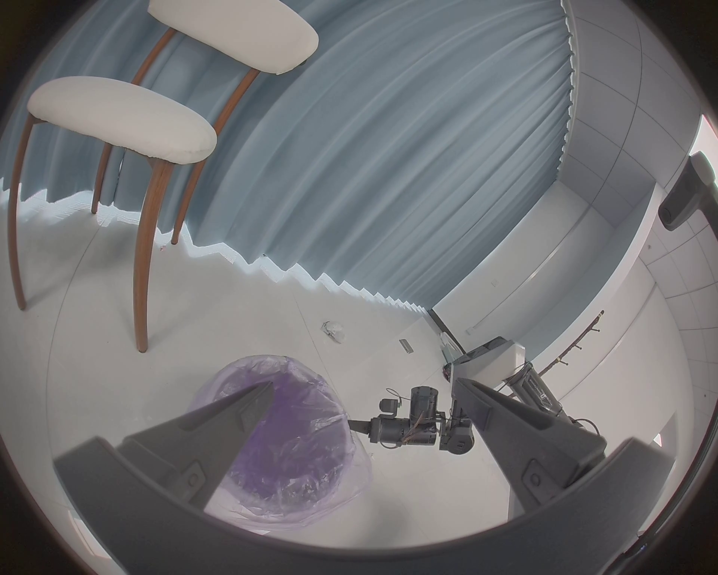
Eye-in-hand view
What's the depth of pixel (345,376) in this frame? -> 0.731 m
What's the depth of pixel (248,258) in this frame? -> 0.723 m
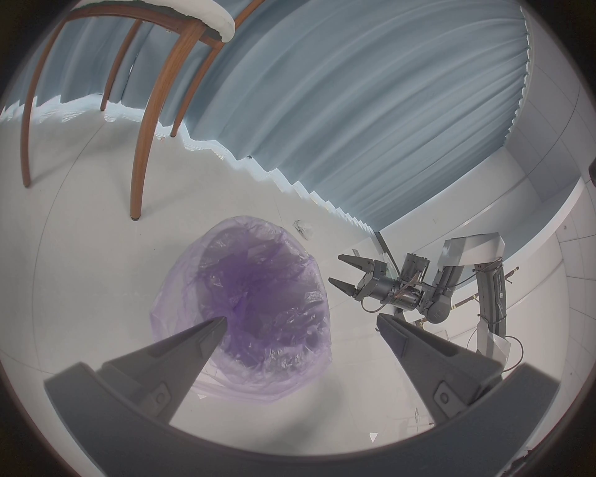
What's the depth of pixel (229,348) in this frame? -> 0.133 m
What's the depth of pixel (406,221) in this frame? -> 2.288 m
